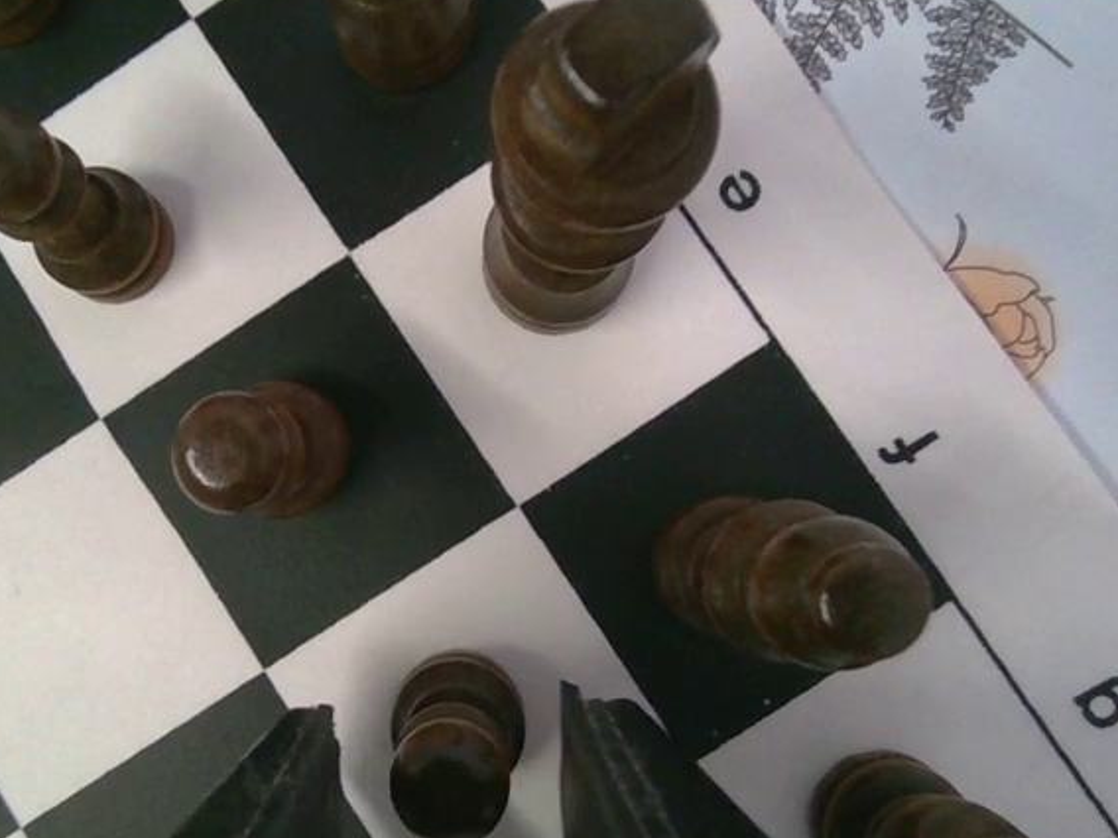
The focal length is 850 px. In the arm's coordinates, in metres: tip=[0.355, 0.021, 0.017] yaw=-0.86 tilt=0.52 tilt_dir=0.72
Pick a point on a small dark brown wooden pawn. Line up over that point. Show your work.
Small dark brown wooden pawn: at (455, 750)
Spot straight below the gripper: (467, 752)
Gap right in the picture ≈ 0.000 m
Gap up in the picture ≈ 0.006 m
Picture right, in the arm's axes = (cos(yaw), sin(yaw)) = (cos(-0.86), sin(-0.86)) = (0.652, -0.758)
Picture up, in the arm's axes = (-sin(yaw), cos(yaw)) = (0.758, 0.652)
Move = gap right × picture right + gap up × picture up = 0.000 × (0.652, -0.758) + 0.006 × (0.758, 0.652) = (0.005, 0.004) m
Target = tip + move = (0.355, 0.021) + (0.005, 0.004) = (0.360, 0.025) m
Distance to move = √(0.005² + 0.004²) = 0.006 m
Lined up before moving (within 0.02 m)? 0.006 < 0.02, so yes
